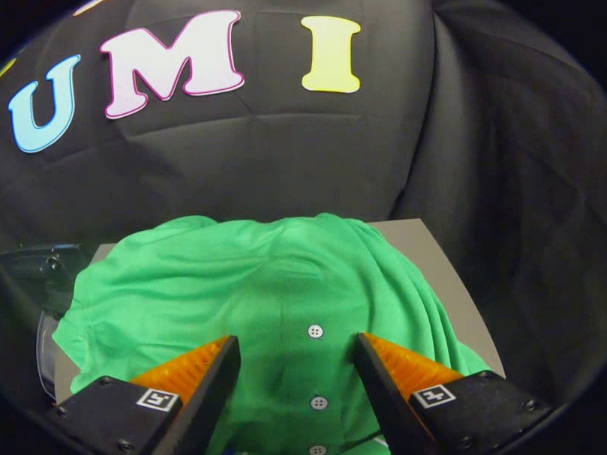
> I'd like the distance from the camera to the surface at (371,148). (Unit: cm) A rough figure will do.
Around 69 cm
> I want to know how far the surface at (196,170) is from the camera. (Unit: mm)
Around 590 mm
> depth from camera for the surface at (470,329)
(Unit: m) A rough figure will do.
Around 0.13 m
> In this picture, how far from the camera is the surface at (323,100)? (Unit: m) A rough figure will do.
Around 0.57 m
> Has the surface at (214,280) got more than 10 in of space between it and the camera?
Nope
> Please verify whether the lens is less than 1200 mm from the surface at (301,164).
Yep
